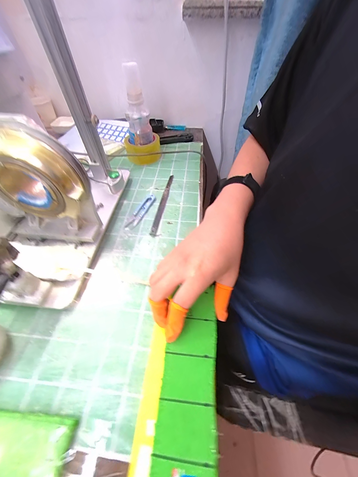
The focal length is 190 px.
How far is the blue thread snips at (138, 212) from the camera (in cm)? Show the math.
Edge pixels: (152, 194), (128, 227)
Physical size parallel to the image plane ≈ 8.9 cm
Size in the image = √((152 - 128)² + (227 - 194)²) = 41 px
Depth = focal length · physical size / size in the image = 190 · 8.9 / 41 = 41.2 cm
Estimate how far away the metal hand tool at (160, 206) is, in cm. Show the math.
Edge pixels: (172, 175), (152, 236)
Physical size parallel to the image plane ≈ 14.7 cm
Size in the image = √((172 - 152)² + (236 - 175)²) = 64 px
Depth = focal length · physical size / size in the image = 190 · 14.7 / 64 = 43.6 cm
